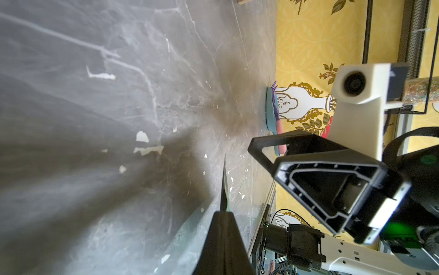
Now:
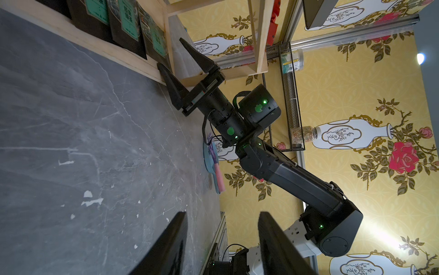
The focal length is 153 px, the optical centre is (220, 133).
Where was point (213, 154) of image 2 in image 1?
[275, 110]
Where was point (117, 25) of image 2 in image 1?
out of view
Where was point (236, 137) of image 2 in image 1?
moved
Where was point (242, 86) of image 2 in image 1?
[326, 15]
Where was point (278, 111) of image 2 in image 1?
moved
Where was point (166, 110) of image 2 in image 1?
[235, 32]
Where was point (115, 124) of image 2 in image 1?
[175, 29]
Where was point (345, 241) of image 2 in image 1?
moved
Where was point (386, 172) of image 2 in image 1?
out of view
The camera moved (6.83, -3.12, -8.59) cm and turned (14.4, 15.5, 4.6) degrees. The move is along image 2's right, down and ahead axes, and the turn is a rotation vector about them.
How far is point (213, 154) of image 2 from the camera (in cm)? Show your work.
Same point in image 1: (275, 110)
Lens distortion: small
Without the rotation = (275, 110) rotated by (-14.4, -15.5, -4.6) degrees = (231, 147)
Parallax in x = 231 - 213 = 18 px
Pixels from centre = 231 - 220 = 11 px
Depth = (focal length * move right - pixels from centre * move ahead) / parallax = (153 * 6.83 - 11 * (-8.59)) / 18 = (1044.99 - (-94.49)) / 18 = 1139.48 / 18 = 63.3 cm
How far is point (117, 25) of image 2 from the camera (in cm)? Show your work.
Same point in image 1: out of view, so can't triangulate
Depth ~ 19.8 cm
